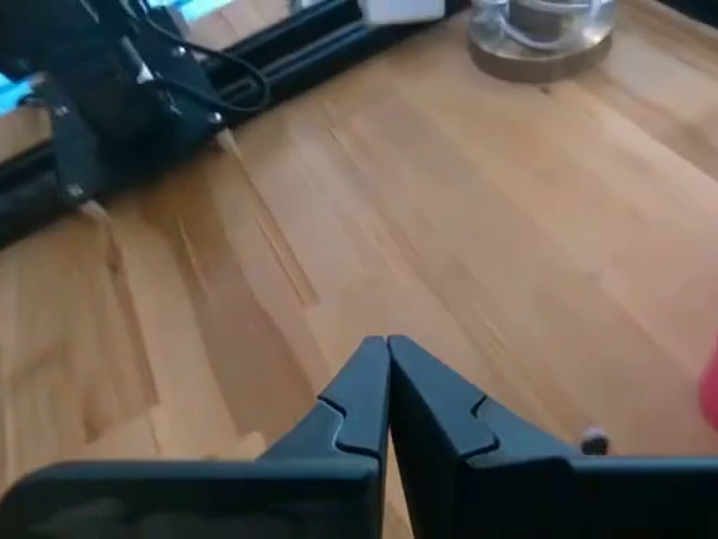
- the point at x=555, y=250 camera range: 9.9 in.
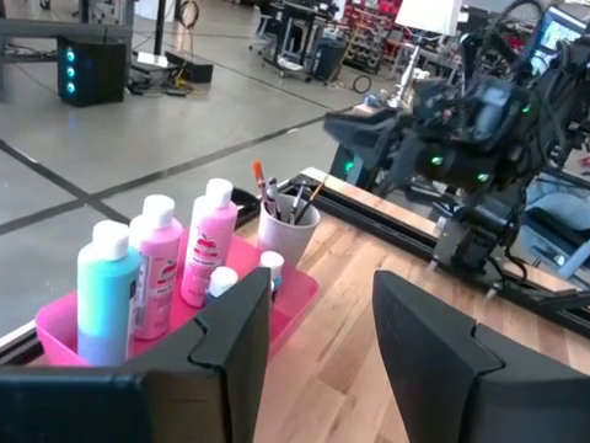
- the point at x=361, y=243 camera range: 29.4 in.
